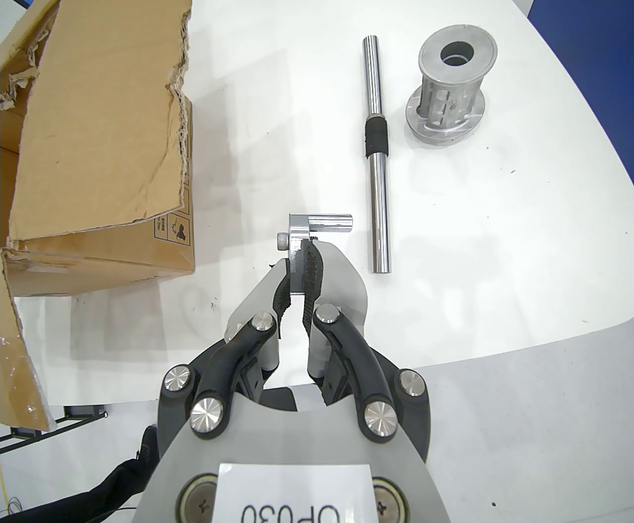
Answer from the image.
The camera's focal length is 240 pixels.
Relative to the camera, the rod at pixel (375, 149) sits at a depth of 19.7 centimetres.
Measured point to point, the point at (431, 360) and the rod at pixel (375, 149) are 17.5 centimetres apart.
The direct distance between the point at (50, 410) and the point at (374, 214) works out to 203.0 centimetres.
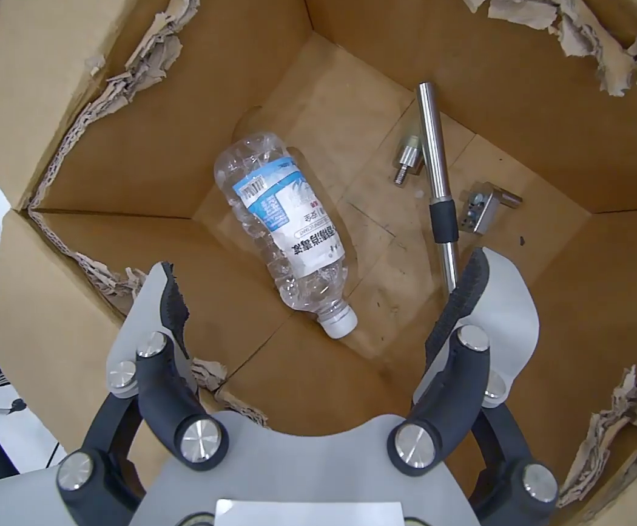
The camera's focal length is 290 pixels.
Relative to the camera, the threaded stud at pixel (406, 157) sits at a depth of 23.9 centimetres.
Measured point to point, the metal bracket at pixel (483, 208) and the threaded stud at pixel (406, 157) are 7.6 centimetres apart.
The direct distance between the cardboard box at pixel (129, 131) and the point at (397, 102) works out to 21.0 centimetres.
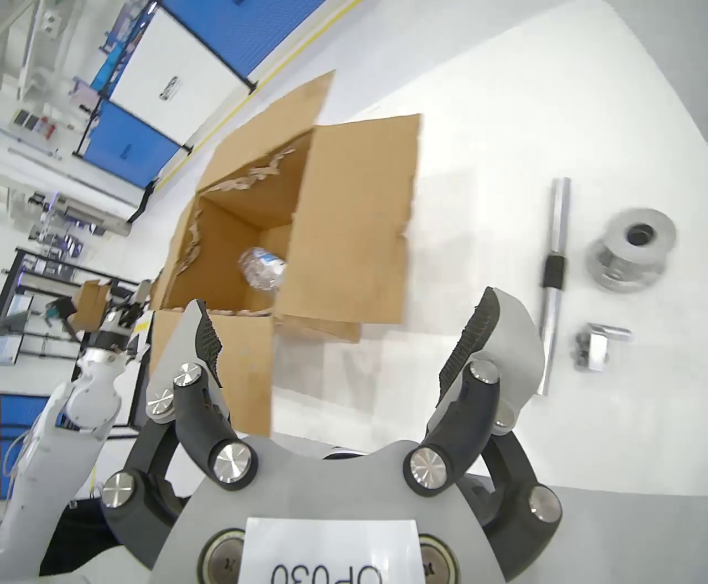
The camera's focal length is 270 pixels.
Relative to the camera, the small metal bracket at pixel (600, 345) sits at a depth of 21.9 centimetres.
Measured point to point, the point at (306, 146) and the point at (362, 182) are 12.1 centimetres apart.
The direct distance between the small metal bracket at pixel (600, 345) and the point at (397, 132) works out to 28.0 centimetres.
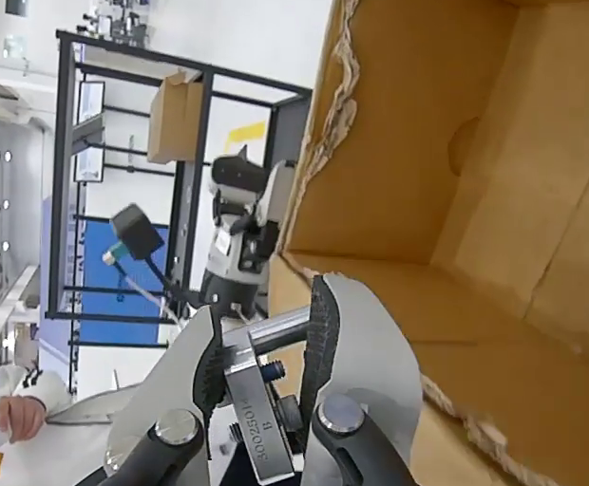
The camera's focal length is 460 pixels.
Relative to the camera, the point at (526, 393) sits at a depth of 23.1 centimetres.
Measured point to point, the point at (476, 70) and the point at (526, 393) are 26.6 centimetres apart.
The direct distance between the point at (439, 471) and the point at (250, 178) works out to 34.5 centimetres.
